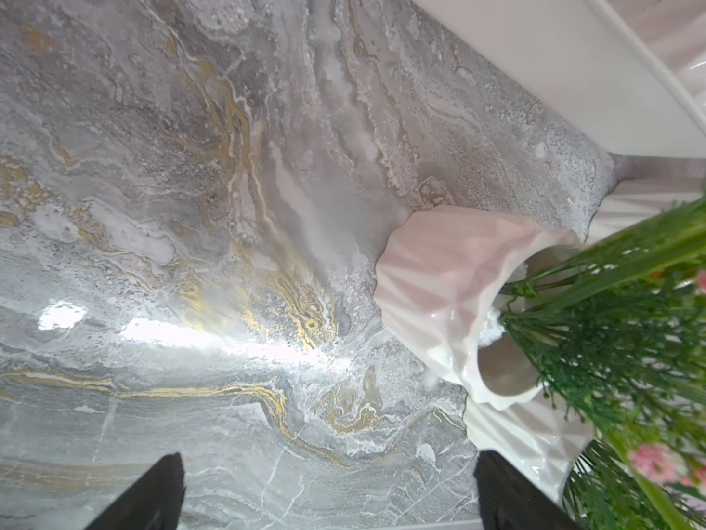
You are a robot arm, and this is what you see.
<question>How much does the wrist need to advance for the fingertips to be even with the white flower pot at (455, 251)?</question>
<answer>0.082 metres</answer>
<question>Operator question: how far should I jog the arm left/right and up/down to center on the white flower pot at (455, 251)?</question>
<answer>0.059 metres to the right, 0.031 metres up</answer>
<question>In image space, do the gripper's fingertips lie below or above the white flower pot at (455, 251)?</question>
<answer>below</answer>
